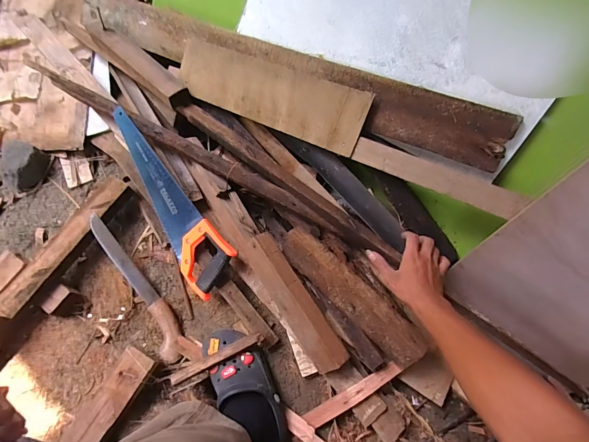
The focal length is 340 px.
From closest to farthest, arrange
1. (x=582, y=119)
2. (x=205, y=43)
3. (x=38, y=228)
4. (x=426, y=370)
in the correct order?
(x=582, y=119) < (x=426, y=370) < (x=205, y=43) < (x=38, y=228)

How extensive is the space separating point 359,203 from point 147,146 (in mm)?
460

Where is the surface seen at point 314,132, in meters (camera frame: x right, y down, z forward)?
(0.039, -0.174, 0.678)

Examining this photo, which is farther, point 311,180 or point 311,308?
point 311,180

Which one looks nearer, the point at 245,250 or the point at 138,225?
the point at 245,250

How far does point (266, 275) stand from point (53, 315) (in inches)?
18.80

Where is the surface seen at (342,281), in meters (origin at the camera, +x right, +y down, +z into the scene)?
(0.091, 0.113, 0.645)

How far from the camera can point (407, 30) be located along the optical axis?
622 mm

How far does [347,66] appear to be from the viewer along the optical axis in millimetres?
655

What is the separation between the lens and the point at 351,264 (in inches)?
27.66

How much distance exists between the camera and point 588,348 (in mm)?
628

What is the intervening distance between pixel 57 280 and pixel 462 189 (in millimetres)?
837

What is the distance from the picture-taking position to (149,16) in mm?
801

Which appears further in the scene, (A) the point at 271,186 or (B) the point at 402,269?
(A) the point at 271,186

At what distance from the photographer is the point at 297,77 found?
67.2 cm

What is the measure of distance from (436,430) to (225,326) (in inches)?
18.30

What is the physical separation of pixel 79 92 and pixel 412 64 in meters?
0.69

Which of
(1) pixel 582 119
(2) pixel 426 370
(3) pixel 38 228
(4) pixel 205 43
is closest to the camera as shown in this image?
(1) pixel 582 119

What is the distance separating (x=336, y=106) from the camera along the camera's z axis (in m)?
0.65

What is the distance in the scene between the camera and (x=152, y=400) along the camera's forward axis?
69.5 centimetres

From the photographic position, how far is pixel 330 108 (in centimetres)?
65.6

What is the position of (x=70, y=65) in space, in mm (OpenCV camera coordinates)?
(-532, -369, 804)

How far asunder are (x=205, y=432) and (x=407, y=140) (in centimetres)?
56.7
